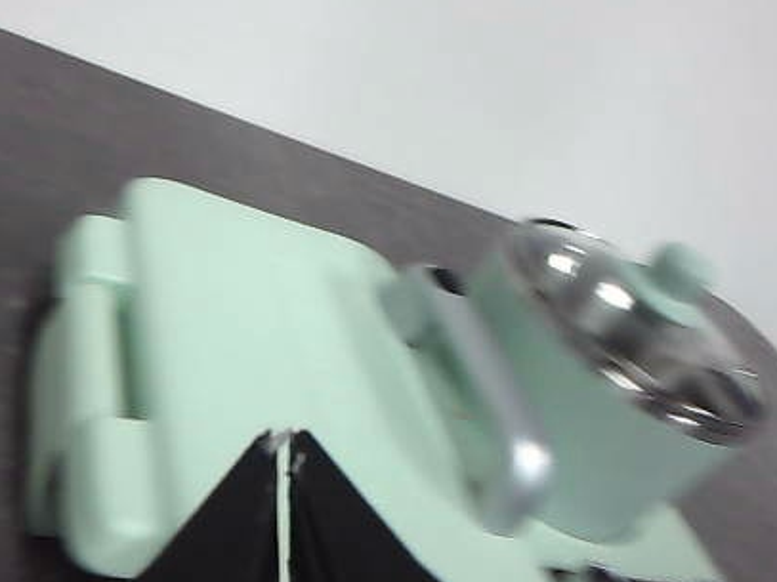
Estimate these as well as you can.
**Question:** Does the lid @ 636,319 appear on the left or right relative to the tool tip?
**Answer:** right

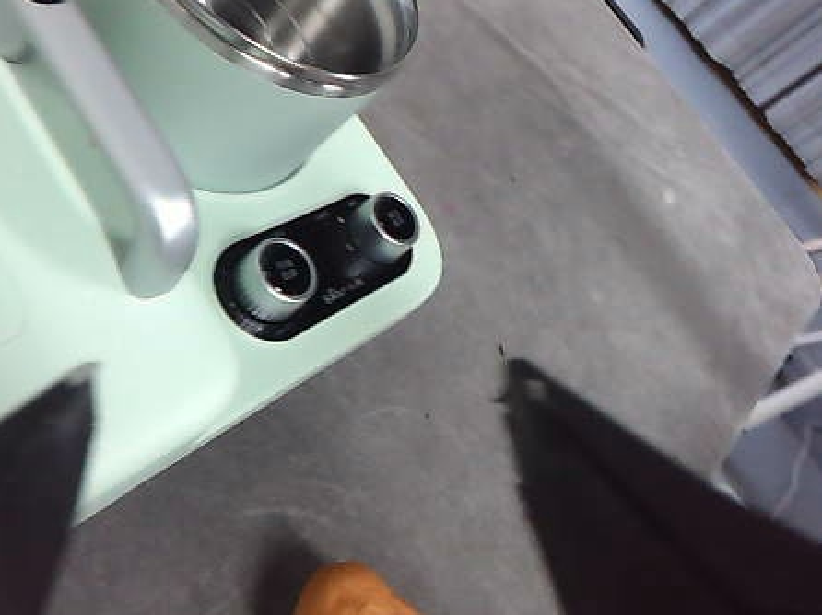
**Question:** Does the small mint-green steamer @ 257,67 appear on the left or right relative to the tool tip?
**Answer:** left

